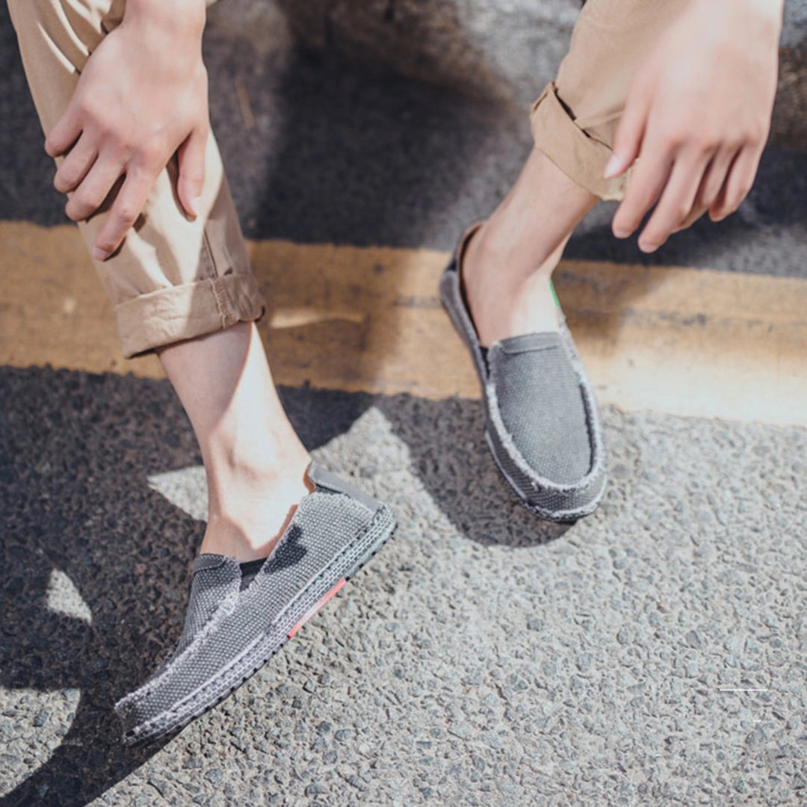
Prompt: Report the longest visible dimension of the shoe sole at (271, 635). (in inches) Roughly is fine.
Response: Somewhere around 11in.

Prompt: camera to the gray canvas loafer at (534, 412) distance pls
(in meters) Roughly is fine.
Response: Estimated at 1.06m.

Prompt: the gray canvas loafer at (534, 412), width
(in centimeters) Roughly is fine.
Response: 10cm

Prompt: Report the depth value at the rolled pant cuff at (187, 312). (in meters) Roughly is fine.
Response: Around 0.95m.

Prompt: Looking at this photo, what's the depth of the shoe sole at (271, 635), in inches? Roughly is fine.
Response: It's roughly 37in from the lens.

